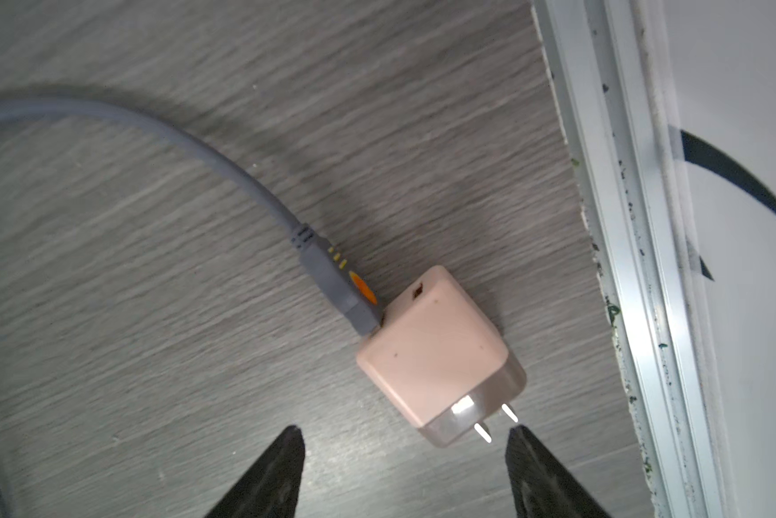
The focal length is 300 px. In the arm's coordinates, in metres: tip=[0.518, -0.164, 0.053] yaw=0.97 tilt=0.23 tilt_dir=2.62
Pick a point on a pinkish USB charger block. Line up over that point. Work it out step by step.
Pinkish USB charger block: pixel (436, 358)
Spot straight below the gripper: (413, 423)
Gap right in the picture ≈ 0.008 m
Gap up in the picture ≈ 0.022 m
Picture right, in the arm's axes = (cos(yaw), sin(yaw)) = (cos(0.97), sin(0.97)) = (0.565, 0.825)
Picture up, in the arm's axes = (-sin(yaw), cos(yaw)) = (-0.825, 0.565)
Move = gap right * picture right + gap up * picture up = 0.008 * (0.565, 0.825) + 0.022 * (-0.825, 0.565) = (-0.014, 0.019) m
New position = tip + move = (0.518, -0.164) + (-0.014, 0.019) = (0.504, -0.145) m
Length of the move = sqrt((-0.014)^2 + 0.019^2) = 0.024 m
Already lined up (within 0.02 m)? 0.024 >= 0.02, so no
